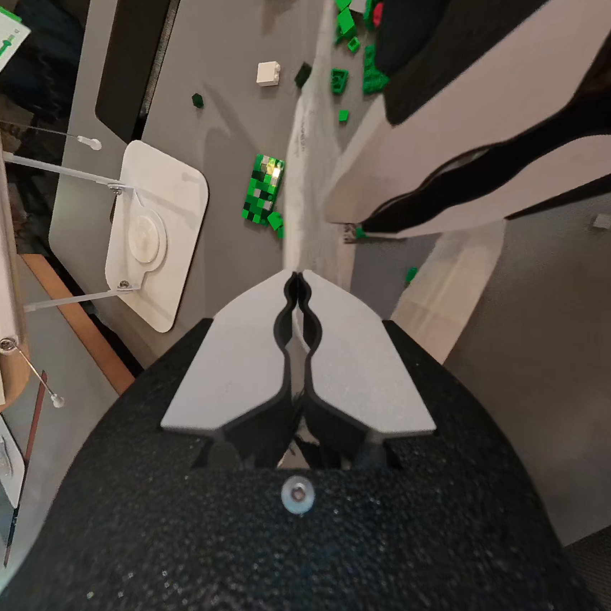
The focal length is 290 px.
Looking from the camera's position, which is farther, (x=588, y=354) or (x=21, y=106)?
(x=21, y=106)

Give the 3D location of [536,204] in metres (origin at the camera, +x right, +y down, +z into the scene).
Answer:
(0.083, -0.037, 0.106)

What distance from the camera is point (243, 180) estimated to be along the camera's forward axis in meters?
0.30

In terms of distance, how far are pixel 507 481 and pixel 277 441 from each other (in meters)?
0.29

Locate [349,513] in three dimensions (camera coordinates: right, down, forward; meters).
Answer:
(0.007, 0.034, 0.049)

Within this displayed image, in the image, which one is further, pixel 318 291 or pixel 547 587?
pixel 318 291

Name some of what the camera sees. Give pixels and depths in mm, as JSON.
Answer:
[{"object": "grey table", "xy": [546, 341], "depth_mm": 208}, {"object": "small green brick block", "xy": [263, 189], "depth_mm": 283}, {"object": "white paper bag", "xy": [308, 189], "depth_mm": 124}]

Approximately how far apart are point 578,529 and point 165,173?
1.660 ft

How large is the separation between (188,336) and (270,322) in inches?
1.02

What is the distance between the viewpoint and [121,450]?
0.06 metres

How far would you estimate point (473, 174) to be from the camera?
0.10 metres

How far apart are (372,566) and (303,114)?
0.17m

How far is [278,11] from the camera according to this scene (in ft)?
0.82

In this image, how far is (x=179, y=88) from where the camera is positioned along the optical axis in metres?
0.32

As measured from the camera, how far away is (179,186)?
33.8 cm

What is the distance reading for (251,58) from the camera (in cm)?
27.0

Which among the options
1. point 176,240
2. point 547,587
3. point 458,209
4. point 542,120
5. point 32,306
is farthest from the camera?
point 176,240

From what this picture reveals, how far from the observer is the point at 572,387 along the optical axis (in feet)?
0.68
